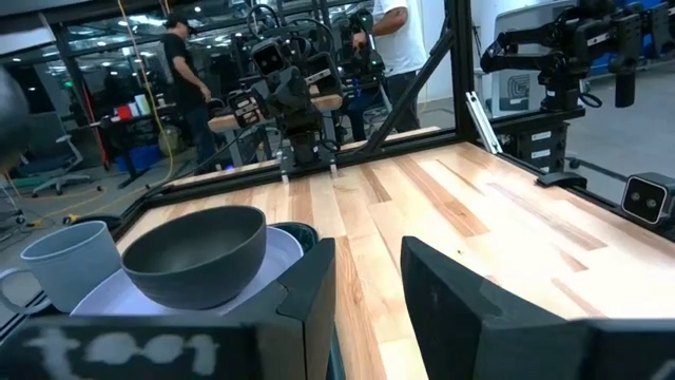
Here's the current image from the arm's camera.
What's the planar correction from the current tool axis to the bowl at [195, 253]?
Left 7.4 in and down 6.2 in.
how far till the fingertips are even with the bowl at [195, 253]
10.7 in.
